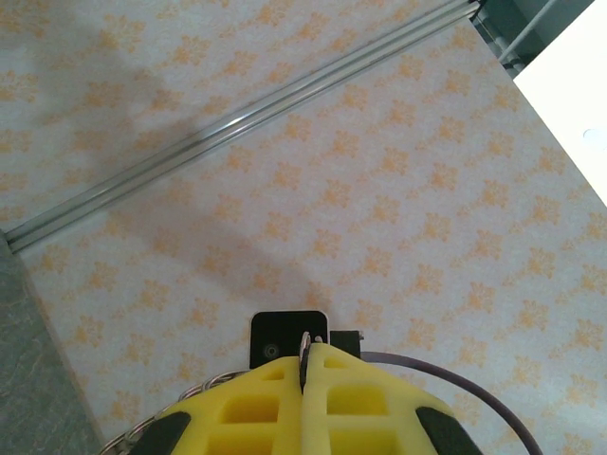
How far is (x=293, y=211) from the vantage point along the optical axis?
669mm

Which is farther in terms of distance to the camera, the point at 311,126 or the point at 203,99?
the point at 311,126

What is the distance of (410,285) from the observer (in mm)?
651

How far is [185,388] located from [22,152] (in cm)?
43.0

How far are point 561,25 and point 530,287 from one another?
2.338 meters

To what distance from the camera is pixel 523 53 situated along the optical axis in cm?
239.8

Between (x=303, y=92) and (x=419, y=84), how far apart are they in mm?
221

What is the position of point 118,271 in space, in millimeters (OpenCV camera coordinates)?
(-317, 76, 652)

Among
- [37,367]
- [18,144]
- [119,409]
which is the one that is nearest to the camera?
[18,144]

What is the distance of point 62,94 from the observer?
42.7cm

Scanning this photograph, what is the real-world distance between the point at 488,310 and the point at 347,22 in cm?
53.7

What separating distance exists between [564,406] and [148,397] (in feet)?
2.297

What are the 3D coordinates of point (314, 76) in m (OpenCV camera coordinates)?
(0.028, -0.276, 0.675)

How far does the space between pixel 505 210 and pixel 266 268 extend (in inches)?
17.37

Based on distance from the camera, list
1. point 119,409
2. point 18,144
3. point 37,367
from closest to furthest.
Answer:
point 18,144 → point 37,367 → point 119,409

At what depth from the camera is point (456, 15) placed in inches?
27.41

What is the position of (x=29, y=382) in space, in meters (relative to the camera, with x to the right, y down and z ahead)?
(-0.365, 0.209, 0.501)

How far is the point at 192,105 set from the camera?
0.577 m

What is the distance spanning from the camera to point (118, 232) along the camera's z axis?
26.03 inches

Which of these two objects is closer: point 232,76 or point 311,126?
point 232,76

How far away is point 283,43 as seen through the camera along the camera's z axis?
553 millimetres

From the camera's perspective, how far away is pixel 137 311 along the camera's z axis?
2.107 ft

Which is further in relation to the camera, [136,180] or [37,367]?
[136,180]
